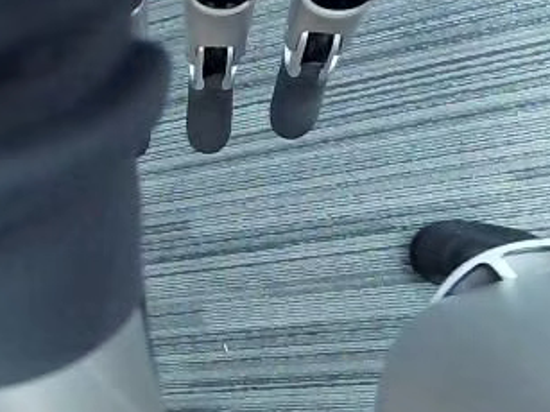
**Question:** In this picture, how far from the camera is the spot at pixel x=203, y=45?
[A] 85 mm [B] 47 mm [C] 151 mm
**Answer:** [C]

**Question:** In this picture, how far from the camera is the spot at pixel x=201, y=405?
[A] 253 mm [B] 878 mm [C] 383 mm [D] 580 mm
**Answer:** [D]

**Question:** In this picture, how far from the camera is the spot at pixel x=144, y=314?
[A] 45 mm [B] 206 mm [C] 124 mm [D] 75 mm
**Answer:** [D]

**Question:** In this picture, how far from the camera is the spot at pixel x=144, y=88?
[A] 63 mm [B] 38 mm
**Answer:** [A]

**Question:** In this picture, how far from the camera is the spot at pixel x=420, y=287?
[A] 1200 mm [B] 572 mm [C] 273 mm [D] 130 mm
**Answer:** [B]

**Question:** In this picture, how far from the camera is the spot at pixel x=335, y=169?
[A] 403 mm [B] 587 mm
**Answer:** [B]

